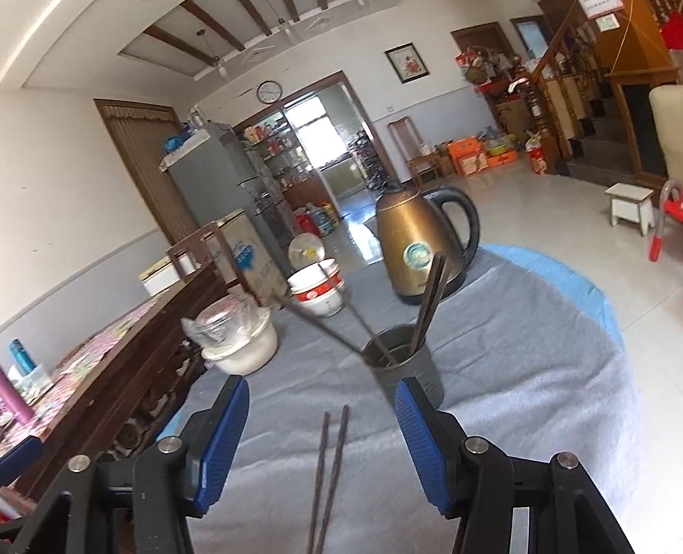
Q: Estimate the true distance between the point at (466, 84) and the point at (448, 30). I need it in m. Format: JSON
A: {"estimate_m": 0.94}
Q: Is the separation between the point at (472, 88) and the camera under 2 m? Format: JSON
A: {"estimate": false}
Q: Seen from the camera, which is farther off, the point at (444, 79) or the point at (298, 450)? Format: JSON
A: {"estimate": "point at (444, 79)"}
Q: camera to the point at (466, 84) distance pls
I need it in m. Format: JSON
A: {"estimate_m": 4.03}
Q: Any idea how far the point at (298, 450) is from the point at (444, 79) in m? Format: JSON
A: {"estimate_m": 5.07}
